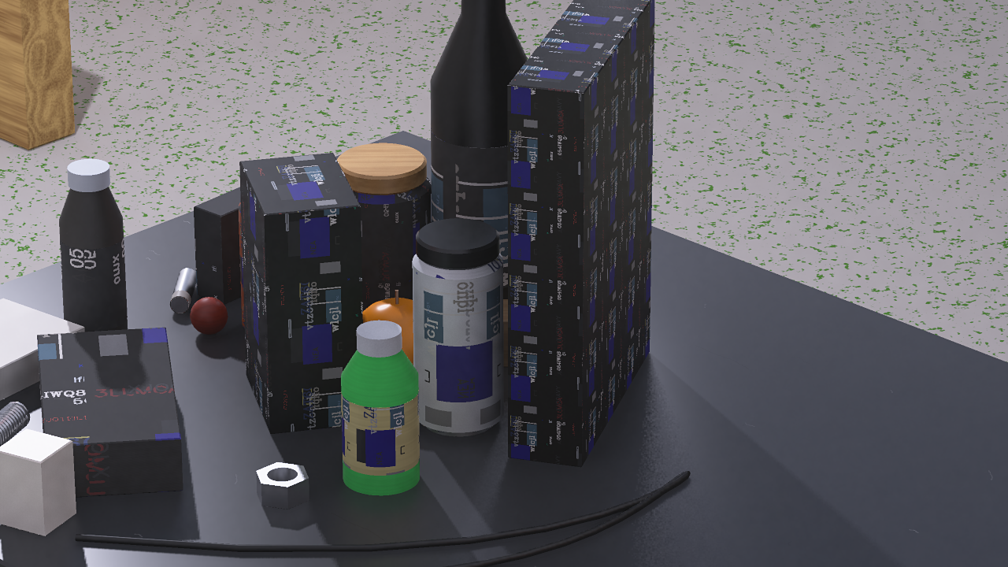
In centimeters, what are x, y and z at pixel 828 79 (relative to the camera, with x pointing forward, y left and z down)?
(549.1, -44.0, -27.7)

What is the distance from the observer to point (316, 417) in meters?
2.785

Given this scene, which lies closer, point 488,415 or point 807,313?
point 488,415

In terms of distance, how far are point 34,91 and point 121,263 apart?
93.87 inches

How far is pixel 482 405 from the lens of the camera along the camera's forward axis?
9.082ft

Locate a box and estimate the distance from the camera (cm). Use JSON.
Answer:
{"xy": [299, 287], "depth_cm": 274.2}

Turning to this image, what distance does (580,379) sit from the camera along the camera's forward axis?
8.888 ft

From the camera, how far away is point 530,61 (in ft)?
8.766

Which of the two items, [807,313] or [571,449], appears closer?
[571,449]

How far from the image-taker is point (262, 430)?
278.9 cm

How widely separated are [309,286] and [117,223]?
0.202 metres

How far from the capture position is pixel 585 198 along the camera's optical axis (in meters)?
2.658

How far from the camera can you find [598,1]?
2.775 meters

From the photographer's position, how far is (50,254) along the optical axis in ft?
16.304

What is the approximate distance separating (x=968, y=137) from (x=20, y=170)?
1.237m

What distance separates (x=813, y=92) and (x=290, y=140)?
0.717 m

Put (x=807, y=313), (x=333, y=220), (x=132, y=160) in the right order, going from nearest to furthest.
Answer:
(x=333, y=220) → (x=807, y=313) → (x=132, y=160)

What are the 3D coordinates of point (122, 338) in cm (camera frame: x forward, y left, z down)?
(283.1, 26.7, 3.8)

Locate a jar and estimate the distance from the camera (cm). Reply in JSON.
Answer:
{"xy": [458, 326], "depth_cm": 273.8}
